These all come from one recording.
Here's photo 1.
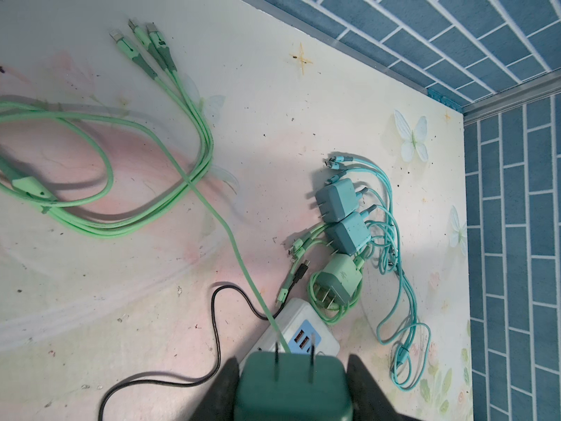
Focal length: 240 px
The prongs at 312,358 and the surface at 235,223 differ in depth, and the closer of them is the prongs at 312,358.
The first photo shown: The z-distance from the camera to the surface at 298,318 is 24 cm.
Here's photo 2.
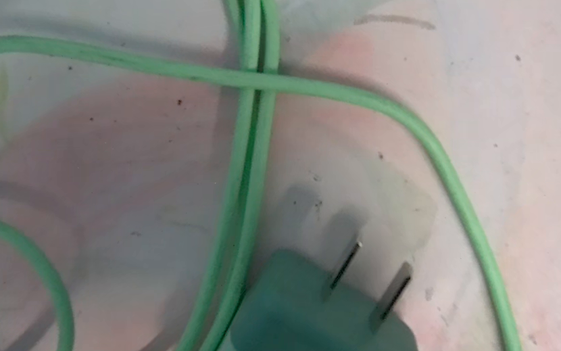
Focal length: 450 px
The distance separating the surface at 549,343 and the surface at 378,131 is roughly 7 cm.
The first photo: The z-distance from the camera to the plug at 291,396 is 8 cm.
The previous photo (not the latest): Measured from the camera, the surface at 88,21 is 21 cm away.
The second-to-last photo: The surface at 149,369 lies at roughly 20 cm from the camera.
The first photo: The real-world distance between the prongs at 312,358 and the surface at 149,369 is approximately 18 cm.
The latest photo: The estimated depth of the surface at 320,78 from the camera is 11 cm.
